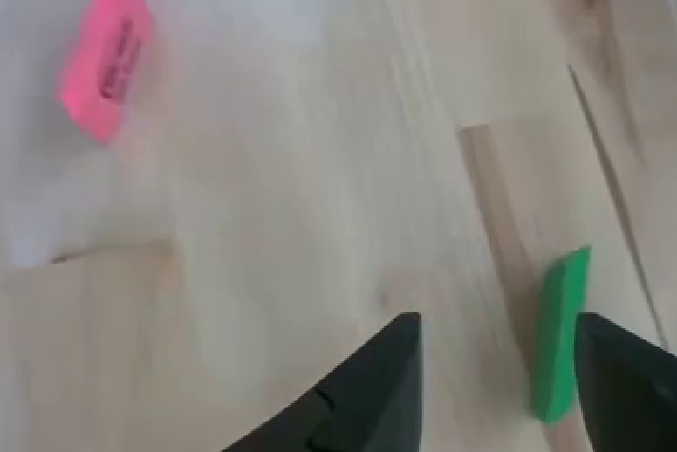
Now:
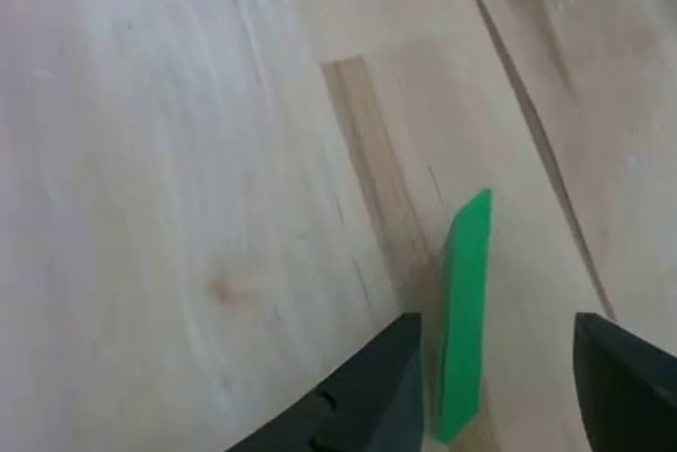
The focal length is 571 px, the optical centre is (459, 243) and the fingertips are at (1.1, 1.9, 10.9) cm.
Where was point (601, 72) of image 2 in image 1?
[666, 146]
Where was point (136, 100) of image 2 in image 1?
[321, 150]
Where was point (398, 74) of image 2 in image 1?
[514, 141]
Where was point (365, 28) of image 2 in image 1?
[491, 101]
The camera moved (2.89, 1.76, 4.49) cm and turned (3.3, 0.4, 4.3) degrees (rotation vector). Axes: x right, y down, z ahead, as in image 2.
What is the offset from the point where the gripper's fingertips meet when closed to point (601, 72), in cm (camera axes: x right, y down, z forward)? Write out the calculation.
In image 1: (666, 146)
Lens distortion: small
Corrected for the turn = (666, 146) rotated by (-3.3, -0.4, -4.3) degrees = (653, 165)
Shift in y = 165 - 72 = 93 px
Pixels from centre = 165 - 243 = -78 px
Depth = (focal length * move down - pixels from centre * move ahead) / shift = (571 * 1.76 - (-78) * 4.49) / 93 = (1004.96 - (-350.22)) / 93 = 1355.18 / 93 = 14.6 cm
Right of the camera = (x - centre x) * depth / focal length = (601 - 459) * 14.6 / 571 = 3.6 cm
Down from the camera = (y - centre y) * depth / focal length = (72 - 243) * 14.6 / 571 = -4.4 cm
From the fingertips = (right, down, depth) - fingertips = (3.6, -4.4, 14.6) - (1.1, 1.9, 10.9) = (2.5, -6.3, 3.7) cm
Would the fingertips close on that exact spot? no
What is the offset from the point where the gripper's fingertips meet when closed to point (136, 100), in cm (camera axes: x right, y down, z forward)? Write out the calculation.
In image 1: (321, 150)
Lens distortion: small
Corrected for the turn = (321, 150) rotated by (-3.3, -0.4, -4.3) degrees = (312, 194)
Shift in x = 312 - 136 = 176 px
Pixels from centre = 312 - 459 = -147 px
Depth = (focal length * move right - pixels from centre * move ahead) / shift = (571 * 2.89 - (-147) * 4.49) / 176 = (1650.19 - (-660.03)) / 176 = 2310.22 / 176 = 13.1 cm
Right of the camera = (x - centre x) * depth / focal length = (136 - 459) * 13.1 / 571 = -7.4 cm
Down from the camera = (y - centre y) * depth / focal length = (100 - 243) * 13.1 / 571 = -3.3 cm
From the fingertips = (right, down, depth) - fingertips = (-7.4, -3.3, 13.1) - (1.1, 1.9, 10.9) = (-8.5, -5.2, 2.2) cm
Would the fingertips close on that exact spot? no
